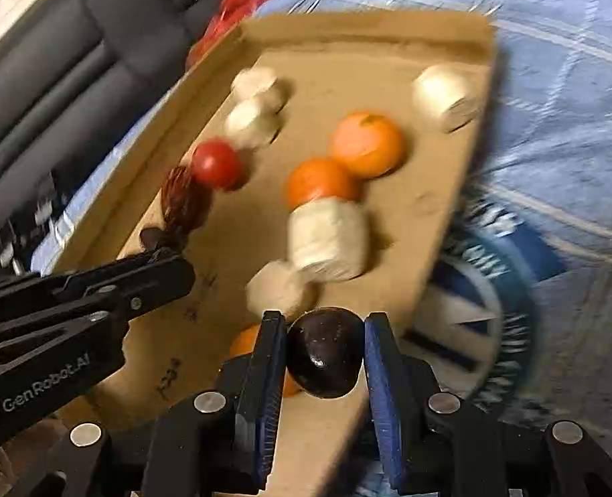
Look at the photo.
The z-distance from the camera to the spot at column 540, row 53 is 21.0 centimeters.
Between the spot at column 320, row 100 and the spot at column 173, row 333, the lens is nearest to the spot at column 173, row 333.
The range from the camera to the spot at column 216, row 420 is 7.6 centimeters.
